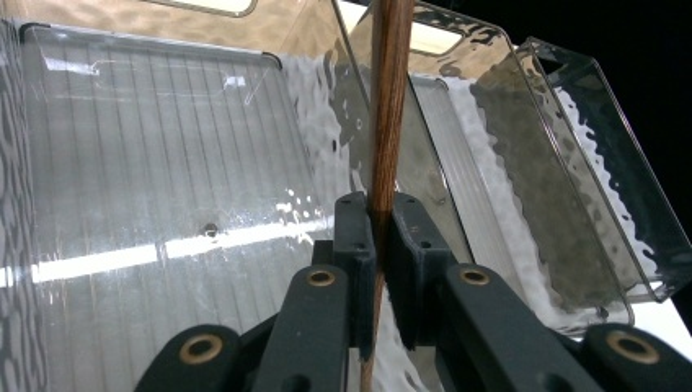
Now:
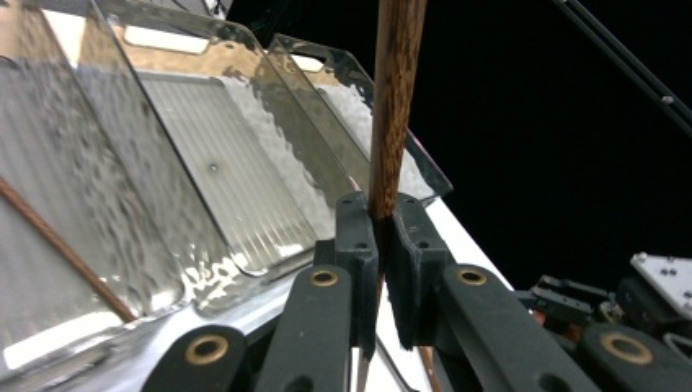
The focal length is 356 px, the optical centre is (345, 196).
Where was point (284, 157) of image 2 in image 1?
[507, 194]
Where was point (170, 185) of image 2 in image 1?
hidden
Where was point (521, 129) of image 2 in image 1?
out of view
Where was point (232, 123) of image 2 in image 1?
[453, 139]
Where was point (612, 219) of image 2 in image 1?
out of view
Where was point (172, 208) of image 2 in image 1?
hidden
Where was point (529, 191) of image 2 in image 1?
out of view
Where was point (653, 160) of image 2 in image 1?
out of view
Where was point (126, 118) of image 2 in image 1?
hidden
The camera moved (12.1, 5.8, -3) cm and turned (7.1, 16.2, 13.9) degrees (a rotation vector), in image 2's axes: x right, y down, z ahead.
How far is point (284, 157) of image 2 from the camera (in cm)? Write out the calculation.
Match in image 1: (507, 194)
Lens distortion: small
With the camera's turn undone = (507, 194) rotated by (-7.1, -16.2, -13.9) degrees = (398, 212)
Parallax in x = 398 - 284 = 114 px
Pixels from centre = 398 - 345 = 53 px
Depth = (focal length * move right - pixels from centre * move ahead) / parallax = (356 * 12.1 - 53 * (-3)) / 114 = (4307.6 - (-159)) / 114 = 4466.6 / 114 = 39.2 cm
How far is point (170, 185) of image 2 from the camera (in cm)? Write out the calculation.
Match in image 1: hidden, so can't triangulate
Estimated depth ≈ 24.3 cm
